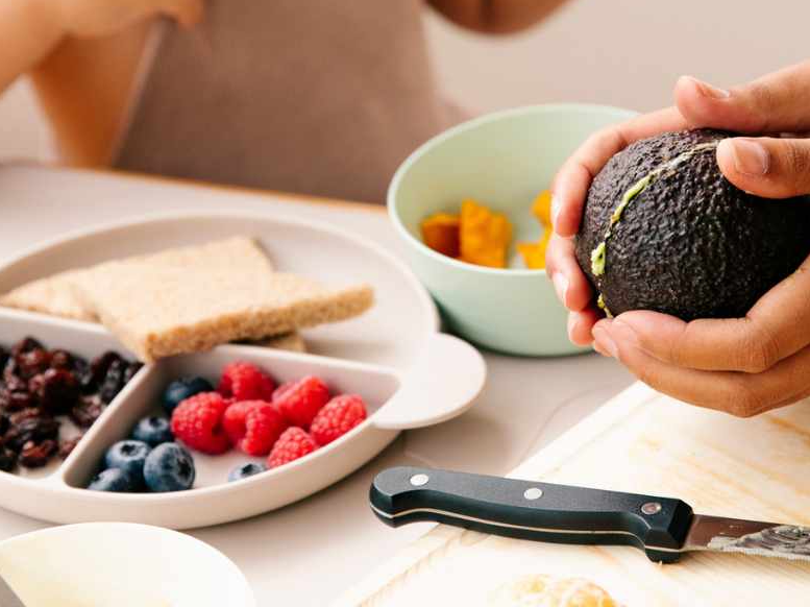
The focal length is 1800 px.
- the bread slice seen at (207, 306) major axis length (centimeters): 11
- depth order the bread slice seen at (207, 306) vs the avocado - farther: bread slice
- camera range to the divided plate (centimeters): 68
